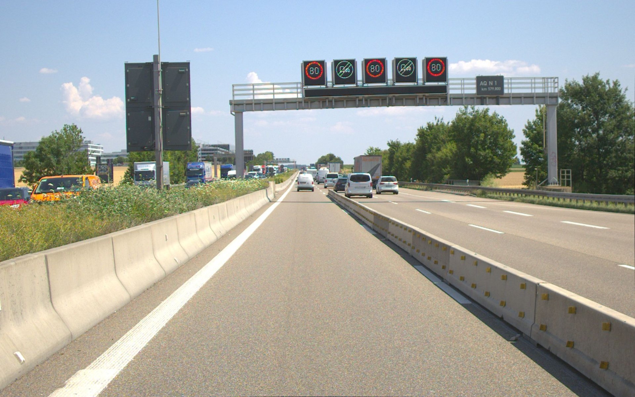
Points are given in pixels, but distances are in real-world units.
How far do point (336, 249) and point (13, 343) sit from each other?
16.0 m

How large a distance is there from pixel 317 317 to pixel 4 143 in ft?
144

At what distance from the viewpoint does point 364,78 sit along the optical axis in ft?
232

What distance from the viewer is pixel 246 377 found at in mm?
8739

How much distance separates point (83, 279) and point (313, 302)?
11.4 ft

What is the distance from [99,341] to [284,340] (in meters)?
1.74

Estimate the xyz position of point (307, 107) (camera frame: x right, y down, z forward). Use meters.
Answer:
(-0.50, -5.49, 71.66)

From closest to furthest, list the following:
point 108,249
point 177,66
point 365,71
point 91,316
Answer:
point 91,316, point 108,249, point 177,66, point 365,71

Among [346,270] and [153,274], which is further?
[346,270]

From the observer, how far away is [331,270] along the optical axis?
62.2ft

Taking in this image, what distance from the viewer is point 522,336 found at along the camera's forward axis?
11000mm

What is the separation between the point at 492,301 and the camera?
13.2 meters

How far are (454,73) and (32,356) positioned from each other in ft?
208

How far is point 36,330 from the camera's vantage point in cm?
936

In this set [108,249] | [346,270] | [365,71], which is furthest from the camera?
[365,71]

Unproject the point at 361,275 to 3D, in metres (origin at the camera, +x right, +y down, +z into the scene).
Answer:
(0.74, 1.28, 18.07)

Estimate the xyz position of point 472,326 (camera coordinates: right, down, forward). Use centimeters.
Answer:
(165, 138, 1190)

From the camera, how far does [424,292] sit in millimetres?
15340

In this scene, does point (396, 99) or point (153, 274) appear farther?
point (396, 99)

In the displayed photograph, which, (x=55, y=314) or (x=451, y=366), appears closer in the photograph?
(x=451, y=366)

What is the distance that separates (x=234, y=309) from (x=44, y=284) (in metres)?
3.64

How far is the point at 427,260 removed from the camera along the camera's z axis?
20.9m

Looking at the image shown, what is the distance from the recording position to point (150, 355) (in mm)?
9784
